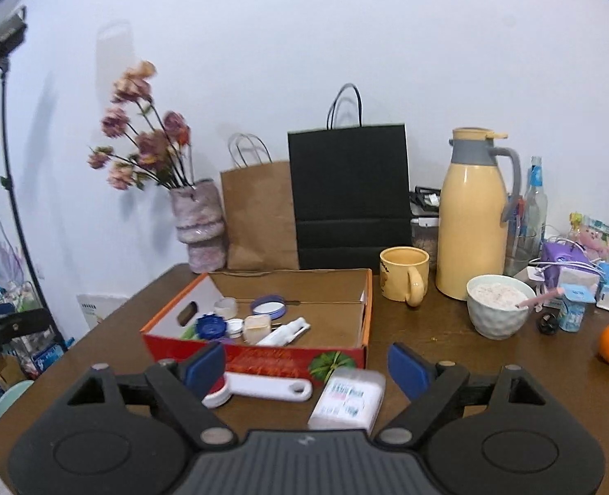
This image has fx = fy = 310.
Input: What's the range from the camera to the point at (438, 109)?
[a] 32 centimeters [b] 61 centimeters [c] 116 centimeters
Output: [b] 61 centimeters
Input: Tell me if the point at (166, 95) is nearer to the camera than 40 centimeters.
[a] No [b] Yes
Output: [a] No
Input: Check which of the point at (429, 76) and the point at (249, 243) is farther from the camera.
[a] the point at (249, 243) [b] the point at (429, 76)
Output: [a] the point at (249, 243)
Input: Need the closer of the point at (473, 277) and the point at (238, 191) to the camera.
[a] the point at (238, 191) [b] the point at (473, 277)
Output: [b] the point at (473, 277)
